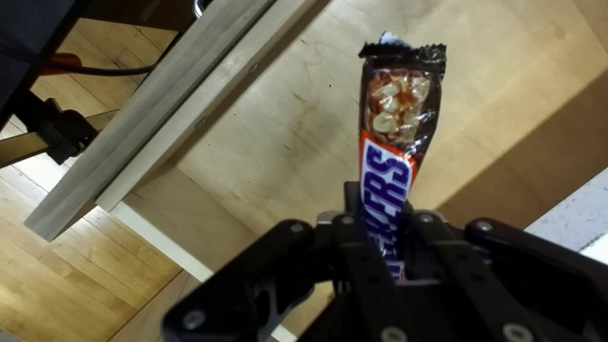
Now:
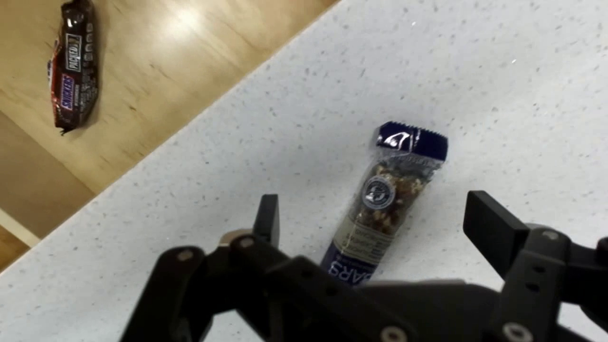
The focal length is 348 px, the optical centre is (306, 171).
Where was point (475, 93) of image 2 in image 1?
out of view
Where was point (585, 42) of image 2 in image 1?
out of view
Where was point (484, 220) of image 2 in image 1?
on the gripper
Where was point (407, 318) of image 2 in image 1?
on the gripper
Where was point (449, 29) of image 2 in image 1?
out of view
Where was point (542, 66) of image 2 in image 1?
out of view
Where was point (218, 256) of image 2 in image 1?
on the gripper
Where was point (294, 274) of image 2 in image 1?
on the gripper
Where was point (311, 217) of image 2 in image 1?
out of view
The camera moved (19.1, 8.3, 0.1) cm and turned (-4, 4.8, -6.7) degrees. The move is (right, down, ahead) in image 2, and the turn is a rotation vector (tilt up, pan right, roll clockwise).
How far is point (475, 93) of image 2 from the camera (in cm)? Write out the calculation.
In image 1: out of view, so can't triangulate
Depth by eye ≈ 21.0 cm
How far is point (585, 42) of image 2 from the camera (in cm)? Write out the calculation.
In image 1: out of view, so can't triangulate
Depth by eye ≈ 20.0 cm
